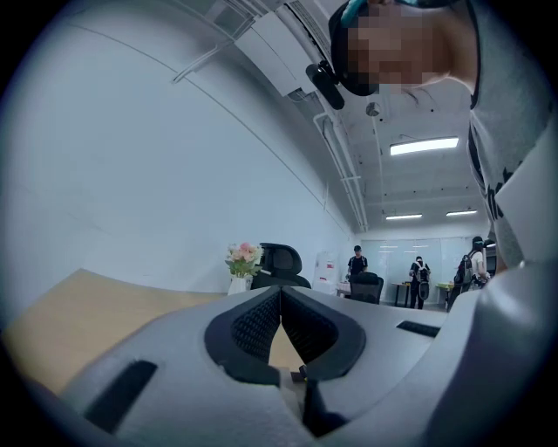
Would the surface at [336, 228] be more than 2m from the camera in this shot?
Yes
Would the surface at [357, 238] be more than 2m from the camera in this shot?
Yes
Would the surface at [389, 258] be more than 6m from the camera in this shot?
No
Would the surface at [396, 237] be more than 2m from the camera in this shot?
Yes
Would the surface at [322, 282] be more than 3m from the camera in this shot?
No
